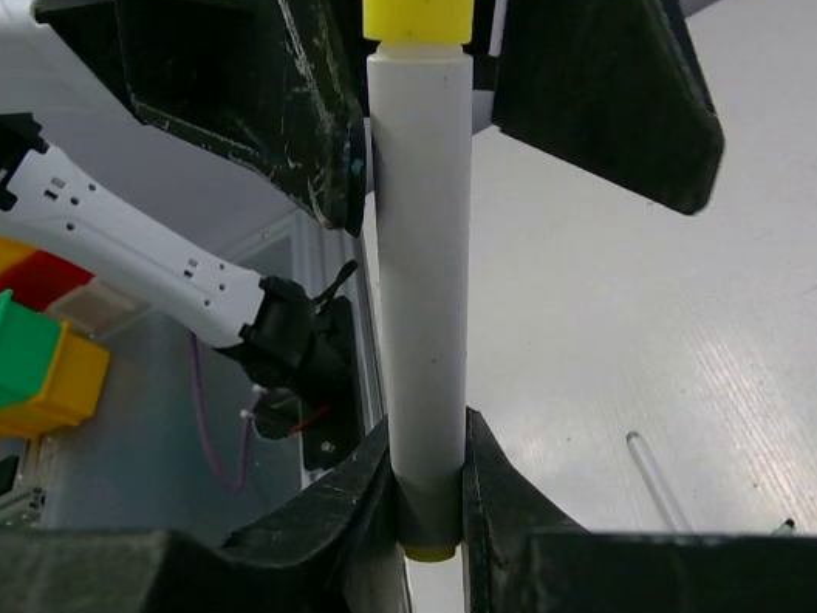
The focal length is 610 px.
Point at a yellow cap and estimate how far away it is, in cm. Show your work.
Location: (407, 11)
Opposite edges: (364, 12), (472, 12)
Apparent size = 472 − 364 = 108 px
True size ≈ 1.4 cm
Depth = focal length × true size / apparent size = 610 × 1.4 / 108 = 7.9 cm
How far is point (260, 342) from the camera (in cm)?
52.4
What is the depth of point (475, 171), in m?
0.709
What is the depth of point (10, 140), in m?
0.389
